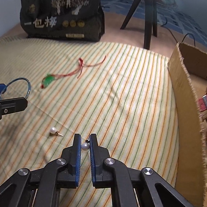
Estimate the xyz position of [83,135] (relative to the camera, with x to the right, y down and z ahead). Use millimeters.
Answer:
(-25, 41, 150)

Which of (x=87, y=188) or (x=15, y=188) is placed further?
(x=87, y=188)

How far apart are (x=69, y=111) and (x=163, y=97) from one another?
151 millimetres

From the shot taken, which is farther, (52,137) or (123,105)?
(123,105)

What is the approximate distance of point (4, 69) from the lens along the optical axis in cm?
21.3

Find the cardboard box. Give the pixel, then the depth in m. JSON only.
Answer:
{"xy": [185, 96], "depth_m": 0.142}

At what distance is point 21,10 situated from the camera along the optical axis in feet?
0.706

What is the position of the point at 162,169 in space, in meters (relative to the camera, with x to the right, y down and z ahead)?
(0.079, 0.083, 0.130)

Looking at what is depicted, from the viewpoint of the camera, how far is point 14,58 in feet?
0.768

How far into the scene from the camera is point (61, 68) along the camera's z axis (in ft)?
0.701

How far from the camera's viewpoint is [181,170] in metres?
0.118

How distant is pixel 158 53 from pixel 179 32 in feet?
1.030

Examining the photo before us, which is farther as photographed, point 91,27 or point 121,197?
point 91,27

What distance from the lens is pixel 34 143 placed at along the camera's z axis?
0.456 feet

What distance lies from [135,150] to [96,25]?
24.9cm

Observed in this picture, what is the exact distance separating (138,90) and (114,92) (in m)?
0.041

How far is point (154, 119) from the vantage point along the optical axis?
16.5 centimetres

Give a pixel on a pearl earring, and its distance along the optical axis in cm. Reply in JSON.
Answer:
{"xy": [85, 146], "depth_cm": 11.9}

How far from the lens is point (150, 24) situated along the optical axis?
0.777 feet
